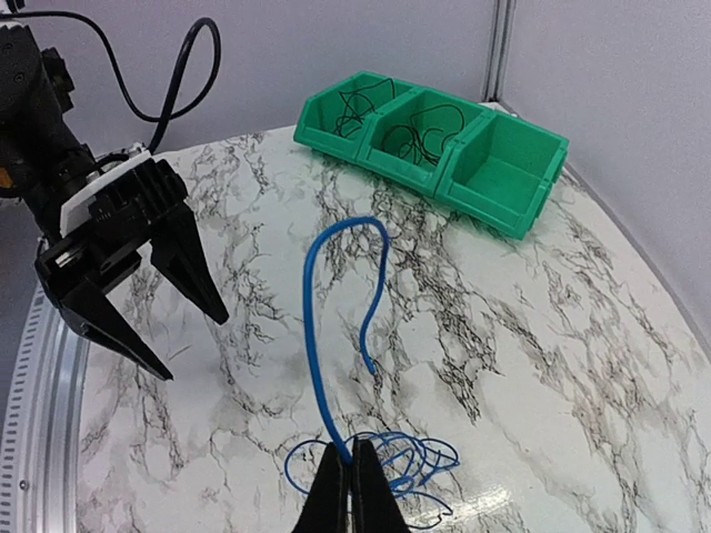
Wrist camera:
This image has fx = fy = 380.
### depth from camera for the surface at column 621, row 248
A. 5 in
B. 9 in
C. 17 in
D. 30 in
C.

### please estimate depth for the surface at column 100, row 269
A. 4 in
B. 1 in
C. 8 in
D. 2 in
C.

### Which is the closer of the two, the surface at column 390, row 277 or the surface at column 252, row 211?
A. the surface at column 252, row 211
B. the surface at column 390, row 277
B.

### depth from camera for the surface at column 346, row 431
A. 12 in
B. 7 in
A.

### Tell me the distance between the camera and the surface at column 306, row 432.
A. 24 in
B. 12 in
B.

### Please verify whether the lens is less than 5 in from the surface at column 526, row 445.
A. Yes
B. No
B.

